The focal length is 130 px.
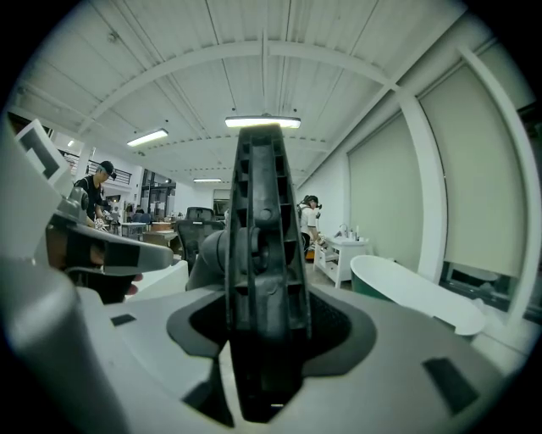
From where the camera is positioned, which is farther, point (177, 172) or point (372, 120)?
point (177, 172)

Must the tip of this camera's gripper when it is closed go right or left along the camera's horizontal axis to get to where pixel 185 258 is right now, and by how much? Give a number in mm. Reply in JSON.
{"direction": "left", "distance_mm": 982}

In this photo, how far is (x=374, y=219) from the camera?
1.710m

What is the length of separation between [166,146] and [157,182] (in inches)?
101.47

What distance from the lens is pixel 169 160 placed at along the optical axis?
3299 mm

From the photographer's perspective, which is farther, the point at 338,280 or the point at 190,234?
the point at 338,280

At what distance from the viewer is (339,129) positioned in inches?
83.05

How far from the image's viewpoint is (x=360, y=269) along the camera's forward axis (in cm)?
109.3

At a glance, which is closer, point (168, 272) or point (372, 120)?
point (168, 272)

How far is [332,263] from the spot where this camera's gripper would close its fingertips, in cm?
206.6

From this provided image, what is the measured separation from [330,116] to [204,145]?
9.121 ft

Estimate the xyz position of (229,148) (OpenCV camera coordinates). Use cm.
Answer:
(-114.3, -185.1, 306.6)

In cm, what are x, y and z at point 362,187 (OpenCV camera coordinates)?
(165.3, -55.6, 201.3)

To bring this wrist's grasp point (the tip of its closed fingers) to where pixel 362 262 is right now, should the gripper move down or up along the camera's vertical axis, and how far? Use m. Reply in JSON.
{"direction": "down", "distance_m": 0.429}

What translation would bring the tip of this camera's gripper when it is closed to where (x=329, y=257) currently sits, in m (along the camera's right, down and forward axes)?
(0.818, 0.503, 1.588)

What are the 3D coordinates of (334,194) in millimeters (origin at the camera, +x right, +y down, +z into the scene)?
(1449, -548, 2750)

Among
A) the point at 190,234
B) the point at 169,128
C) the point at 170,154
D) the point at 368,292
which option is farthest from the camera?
the point at 170,154

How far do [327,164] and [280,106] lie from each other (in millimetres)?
2001

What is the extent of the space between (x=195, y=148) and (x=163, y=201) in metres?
3.194

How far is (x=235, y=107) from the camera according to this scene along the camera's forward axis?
168.6cm

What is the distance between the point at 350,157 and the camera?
7.736ft

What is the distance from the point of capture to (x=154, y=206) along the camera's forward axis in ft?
13.790

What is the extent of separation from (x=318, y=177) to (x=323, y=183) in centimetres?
46.3

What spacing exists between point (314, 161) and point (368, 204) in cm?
236.6

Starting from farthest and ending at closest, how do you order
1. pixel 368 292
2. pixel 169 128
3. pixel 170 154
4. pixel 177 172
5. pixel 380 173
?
pixel 177 172 → pixel 170 154 → pixel 169 128 → pixel 380 173 → pixel 368 292

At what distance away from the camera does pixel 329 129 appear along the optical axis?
216.4 cm

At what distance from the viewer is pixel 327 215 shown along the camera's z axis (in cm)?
306.7
